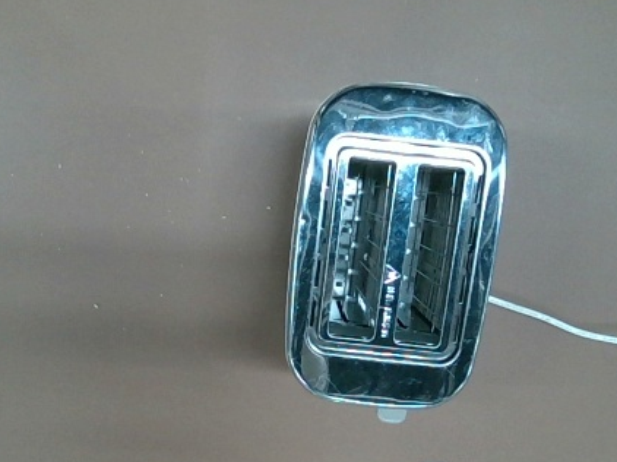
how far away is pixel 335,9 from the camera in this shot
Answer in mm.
582 millimetres.
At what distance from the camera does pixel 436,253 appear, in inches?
18.1 inches.
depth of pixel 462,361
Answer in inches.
17.0 inches.
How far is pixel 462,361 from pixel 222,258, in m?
0.281 metres.
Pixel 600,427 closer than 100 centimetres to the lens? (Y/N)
Y.
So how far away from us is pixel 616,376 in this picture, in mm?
622 millimetres.
